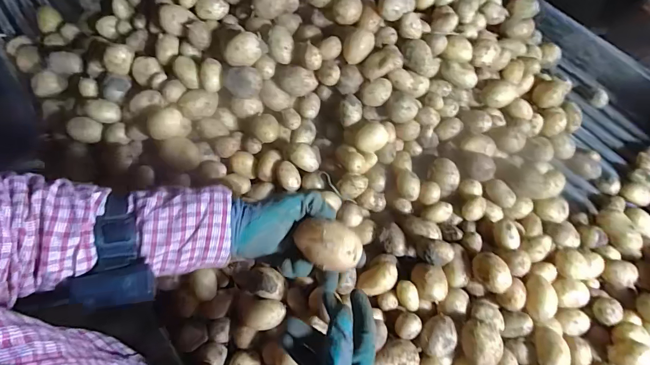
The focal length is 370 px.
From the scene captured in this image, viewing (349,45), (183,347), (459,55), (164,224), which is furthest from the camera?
(459,55)

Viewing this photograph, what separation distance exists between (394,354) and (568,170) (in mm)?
508

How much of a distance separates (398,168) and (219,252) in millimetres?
336

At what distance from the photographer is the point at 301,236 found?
418 millimetres

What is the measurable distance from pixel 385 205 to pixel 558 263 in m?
0.267

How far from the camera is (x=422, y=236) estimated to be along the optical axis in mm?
547

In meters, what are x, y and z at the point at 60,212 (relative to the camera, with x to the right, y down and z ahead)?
(-0.247, 0.028, 0.349)

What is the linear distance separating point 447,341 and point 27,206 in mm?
486

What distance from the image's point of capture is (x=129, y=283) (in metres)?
0.361

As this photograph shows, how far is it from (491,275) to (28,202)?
0.525 meters

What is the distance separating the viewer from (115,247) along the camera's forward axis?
1.218 feet

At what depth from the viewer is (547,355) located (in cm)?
48.2

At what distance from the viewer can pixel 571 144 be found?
69.8 centimetres

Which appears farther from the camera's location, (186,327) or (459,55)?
(459,55)

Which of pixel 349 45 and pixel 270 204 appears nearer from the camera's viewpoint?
pixel 270 204

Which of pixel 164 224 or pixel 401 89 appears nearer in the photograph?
pixel 164 224

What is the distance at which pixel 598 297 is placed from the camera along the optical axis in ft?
1.857

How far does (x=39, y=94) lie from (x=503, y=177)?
0.851 meters

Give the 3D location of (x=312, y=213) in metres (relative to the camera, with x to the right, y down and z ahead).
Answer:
(-0.014, 0.035, 0.418)

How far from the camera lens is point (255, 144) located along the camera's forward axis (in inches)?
24.49

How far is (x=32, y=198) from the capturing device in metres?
0.340

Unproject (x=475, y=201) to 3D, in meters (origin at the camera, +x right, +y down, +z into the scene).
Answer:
(0.240, 0.030, 0.597)

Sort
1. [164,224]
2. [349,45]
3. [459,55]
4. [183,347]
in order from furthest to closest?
[459,55]
[349,45]
[183,347]
[164,224]
